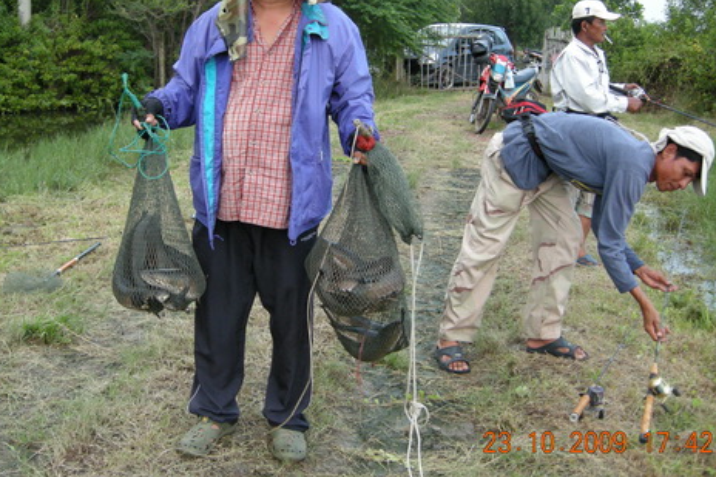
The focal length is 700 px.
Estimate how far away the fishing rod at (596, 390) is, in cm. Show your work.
Endpoints: (624, 338), (570, 422)
Actual span ~ 39.8 cm
Span in pixels = sqrt((624 - 570)**2 + (422 - 338)**2) = 100 px
Distance from the camera = focal length * actual span / span in pixels = 700 * 39.8 / 100 = 278.6 cm
